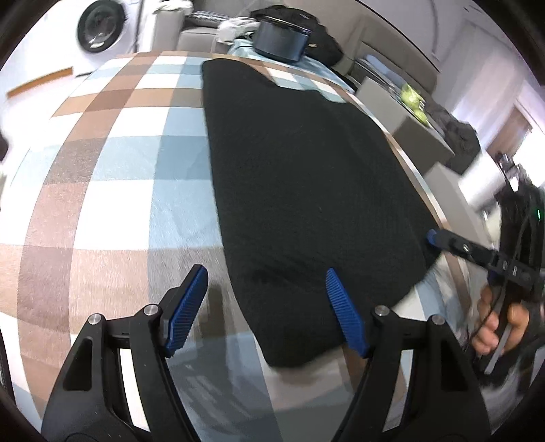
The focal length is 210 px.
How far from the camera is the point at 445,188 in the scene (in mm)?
345

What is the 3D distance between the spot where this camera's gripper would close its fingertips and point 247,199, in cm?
6.0

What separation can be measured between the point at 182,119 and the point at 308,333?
275mm

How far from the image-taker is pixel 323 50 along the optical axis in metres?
1.337

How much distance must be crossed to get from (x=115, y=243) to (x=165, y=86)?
0.288 m

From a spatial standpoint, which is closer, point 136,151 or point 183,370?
point 183,370

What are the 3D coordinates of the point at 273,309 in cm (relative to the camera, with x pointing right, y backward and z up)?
(0.5, -12.7, -6.0)

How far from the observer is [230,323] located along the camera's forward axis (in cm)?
13.7

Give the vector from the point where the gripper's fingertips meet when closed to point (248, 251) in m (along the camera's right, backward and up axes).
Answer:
(-0.012, -0.014, 0.011)

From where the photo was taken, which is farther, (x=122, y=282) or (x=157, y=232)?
(x=157, y=232)

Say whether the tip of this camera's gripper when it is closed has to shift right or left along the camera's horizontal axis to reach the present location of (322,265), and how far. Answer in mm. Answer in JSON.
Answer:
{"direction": "right", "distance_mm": 42}

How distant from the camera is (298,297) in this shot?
0.437 ft

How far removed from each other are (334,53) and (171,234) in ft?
6.709

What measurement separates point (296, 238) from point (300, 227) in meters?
0.011

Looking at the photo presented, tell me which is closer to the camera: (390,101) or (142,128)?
(142,128)

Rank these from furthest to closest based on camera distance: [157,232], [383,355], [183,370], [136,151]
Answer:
[136,151]
[157,232]
[183,370]
[383,355]

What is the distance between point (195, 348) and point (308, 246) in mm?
112

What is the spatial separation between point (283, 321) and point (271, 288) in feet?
0.077

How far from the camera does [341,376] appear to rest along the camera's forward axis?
130 millimetres

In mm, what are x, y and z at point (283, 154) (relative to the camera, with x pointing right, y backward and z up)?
(18, -198, 60)

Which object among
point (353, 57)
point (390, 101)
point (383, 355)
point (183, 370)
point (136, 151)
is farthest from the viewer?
point (353, 57)

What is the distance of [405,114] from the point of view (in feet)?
2.022

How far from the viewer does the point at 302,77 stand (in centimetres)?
47.4

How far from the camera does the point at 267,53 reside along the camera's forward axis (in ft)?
2.807

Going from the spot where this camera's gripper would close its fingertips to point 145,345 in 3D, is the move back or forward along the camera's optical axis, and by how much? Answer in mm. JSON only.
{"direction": "back", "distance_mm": 79}

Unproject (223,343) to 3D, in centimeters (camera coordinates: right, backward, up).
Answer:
(-3.0, -12.6, -8.9)

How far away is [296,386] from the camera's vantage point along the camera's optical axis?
0.120m
